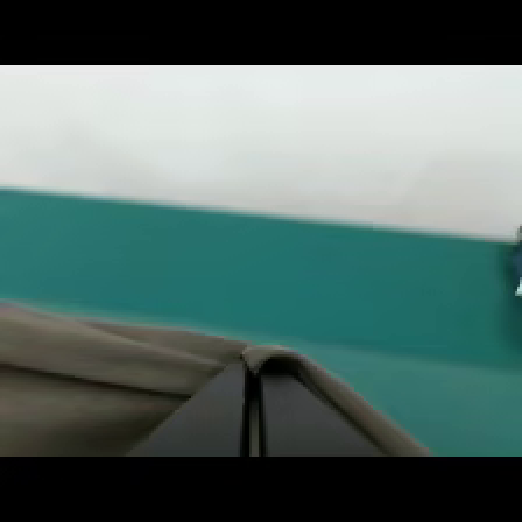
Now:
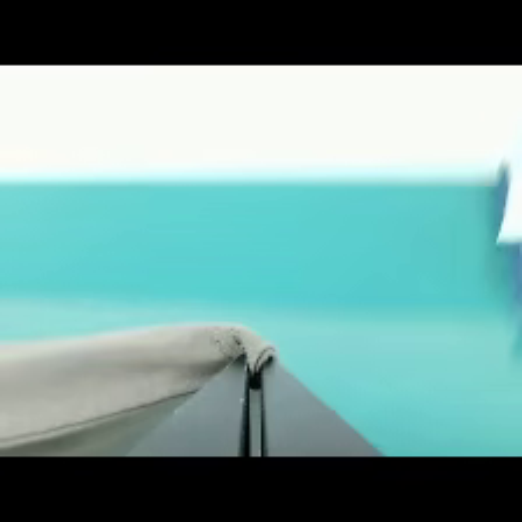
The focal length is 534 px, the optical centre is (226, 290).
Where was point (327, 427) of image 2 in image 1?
on the gripper
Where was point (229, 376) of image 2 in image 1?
on the gripper
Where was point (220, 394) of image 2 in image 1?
on the gripper
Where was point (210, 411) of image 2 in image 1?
on the gripper
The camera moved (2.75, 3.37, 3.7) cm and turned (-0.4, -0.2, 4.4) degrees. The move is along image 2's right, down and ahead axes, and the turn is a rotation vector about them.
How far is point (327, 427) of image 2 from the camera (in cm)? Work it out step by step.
Match in image 1: it moves with the camera, so can't triangulate
Depth by eye ≈ 11.4 cm
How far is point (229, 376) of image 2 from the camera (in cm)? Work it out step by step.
Match in image 1: it moves with the camera, so can't triangulate
Depth by eye ≈ 14.5 cm
